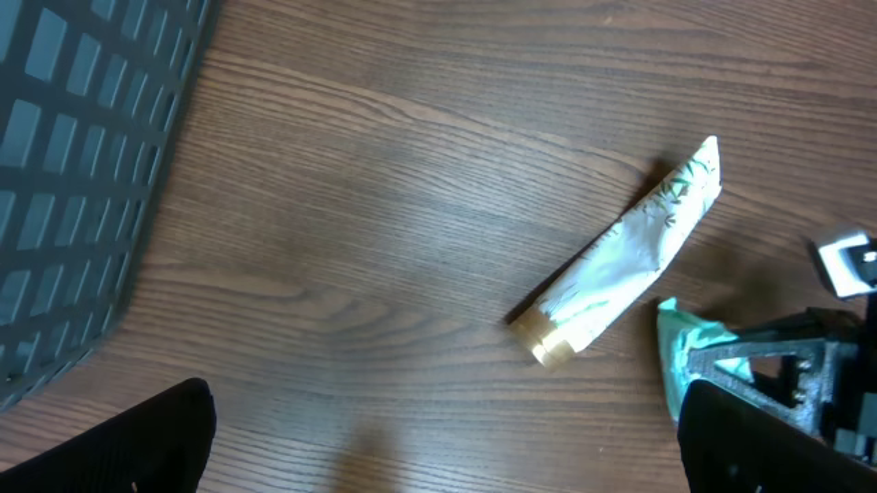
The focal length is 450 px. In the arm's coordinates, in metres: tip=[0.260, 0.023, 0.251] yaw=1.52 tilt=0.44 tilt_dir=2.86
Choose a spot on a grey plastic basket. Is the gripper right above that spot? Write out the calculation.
Grey plastic basket: pixel (99, 55)
Going straight down, the gripper lands at: (404, 281)
Offset right in the picture ~ -0.150 m
Offset up in the picture ~ 0.122 m
Picture right, in the arm's axes = (cos(yaw), sin(yaw)) = (cos(1.52), sin(1.52)) = (0.051, 0.999)
Picture up, in the arm's axes = (-sin(yaw), cos(yaw)) = (-0.999, 0.051)
Move = offset right * picture right + offset up * picture up = -0.150 * (0.051, 0.999) + 0.122 * (-0.999, 0.051) = (-0.130, -0.144) m
Target = tip + move = (0.260, 0.023) + (-0.130, -0.144) = (0.130, -0.121) m
Length of the move = sqrt((-0.130)**2 + (-0.144)**2) = 0.194 m
Lined up (within 0.02 m)? 0.194 >= 0.02, so no
